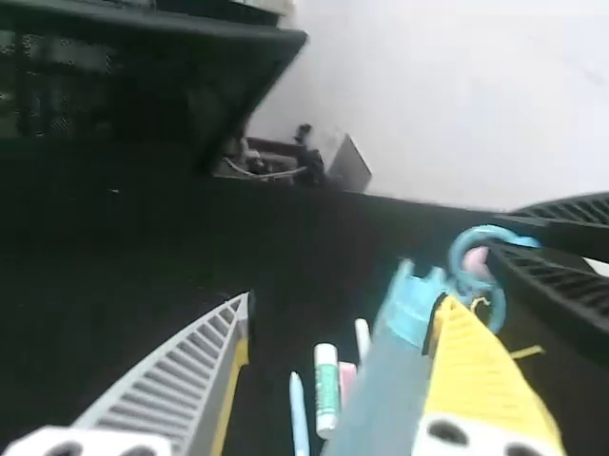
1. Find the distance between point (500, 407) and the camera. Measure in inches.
3.3 inches.
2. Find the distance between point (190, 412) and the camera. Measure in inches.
3.2 inches.
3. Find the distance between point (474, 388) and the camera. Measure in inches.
3.5 inches.
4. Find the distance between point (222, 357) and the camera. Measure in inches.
4.0 inches.
